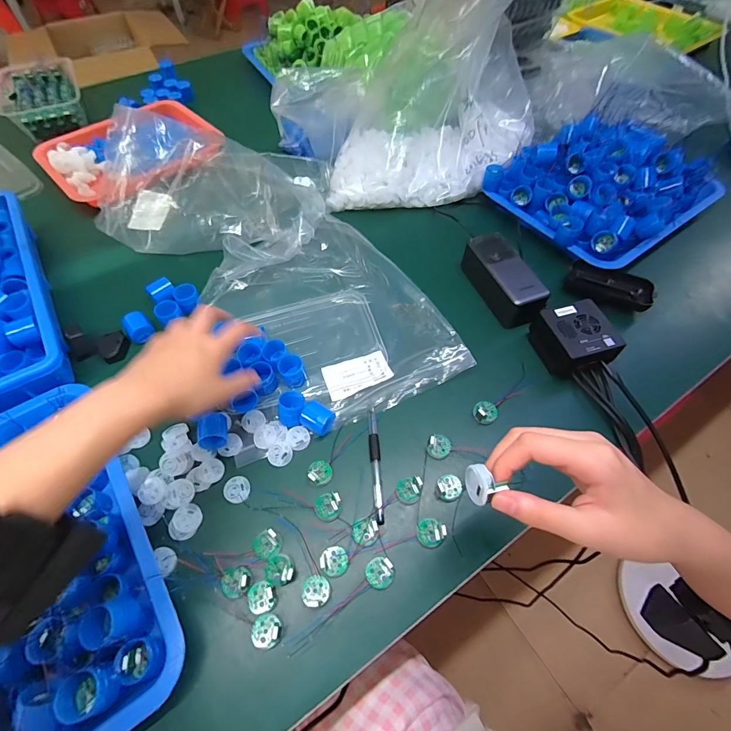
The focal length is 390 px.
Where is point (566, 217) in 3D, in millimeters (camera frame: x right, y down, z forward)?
(290, -214, 561)

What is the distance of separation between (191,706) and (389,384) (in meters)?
0.337

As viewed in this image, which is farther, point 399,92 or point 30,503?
point 399,92

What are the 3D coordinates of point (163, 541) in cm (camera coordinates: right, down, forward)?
(-19.3, 16.9, 37.2)

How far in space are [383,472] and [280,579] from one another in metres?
0.138

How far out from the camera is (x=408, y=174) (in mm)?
631

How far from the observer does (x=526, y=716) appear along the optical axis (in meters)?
0.914

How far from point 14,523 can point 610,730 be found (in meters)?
1.235

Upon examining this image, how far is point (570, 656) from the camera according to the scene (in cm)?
92.9

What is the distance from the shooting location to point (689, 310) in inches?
21.52

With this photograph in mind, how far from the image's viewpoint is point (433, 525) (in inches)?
14.87

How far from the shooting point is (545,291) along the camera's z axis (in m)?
0.487

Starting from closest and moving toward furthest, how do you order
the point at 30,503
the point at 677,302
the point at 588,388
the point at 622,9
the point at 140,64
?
the point at 30,503, the point at 588,388, the point at 677,302, the point at 622,9, the point at 140,64

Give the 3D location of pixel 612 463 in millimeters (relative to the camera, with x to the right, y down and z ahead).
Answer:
(144, 57, 227)

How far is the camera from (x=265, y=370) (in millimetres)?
456

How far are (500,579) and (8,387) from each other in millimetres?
1092

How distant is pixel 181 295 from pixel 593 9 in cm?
132.2

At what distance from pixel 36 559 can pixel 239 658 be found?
193 millimetres

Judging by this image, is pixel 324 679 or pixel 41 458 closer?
pixel 41 458

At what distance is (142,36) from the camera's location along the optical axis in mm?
2077

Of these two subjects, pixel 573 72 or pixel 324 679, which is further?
pixel 573 72

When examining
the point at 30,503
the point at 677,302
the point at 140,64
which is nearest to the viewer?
the point at 30,503

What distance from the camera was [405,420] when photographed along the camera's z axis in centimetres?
44.2
